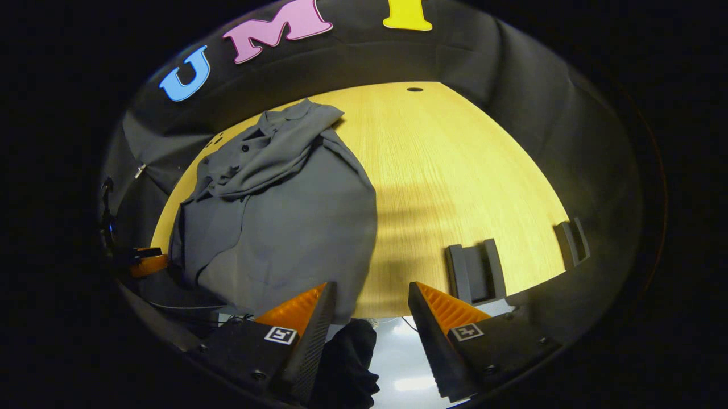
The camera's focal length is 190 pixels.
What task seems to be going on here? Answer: The gripper seems to be about to handle or fold a garment laid on a table.
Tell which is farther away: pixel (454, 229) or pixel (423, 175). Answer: pixel (423, 175)
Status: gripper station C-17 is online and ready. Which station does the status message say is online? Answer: Station C-17
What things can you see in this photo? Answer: There is a dark grey garment, a light wooden table, black and orange gripper jaws with printed markers, black bracket-like pieces, colourful letters and dark fabric around the table.
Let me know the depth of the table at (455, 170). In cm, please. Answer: 24.3 centimetres
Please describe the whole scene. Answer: A wide-angle view looks over a light wooden table with a dark grey buttoned garment lying on its left side, partly folded over. Two black and orange gripper jaws reach in from the bottom edge. Behind the table, dark fabric carries large pink, blue and yellow letters.
